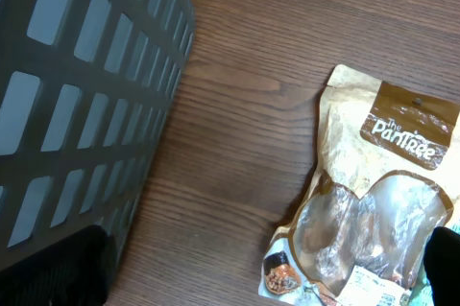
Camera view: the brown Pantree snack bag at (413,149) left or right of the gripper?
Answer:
right
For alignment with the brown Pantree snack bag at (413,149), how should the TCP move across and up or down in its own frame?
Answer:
right 0.130 m, down 0.054 m
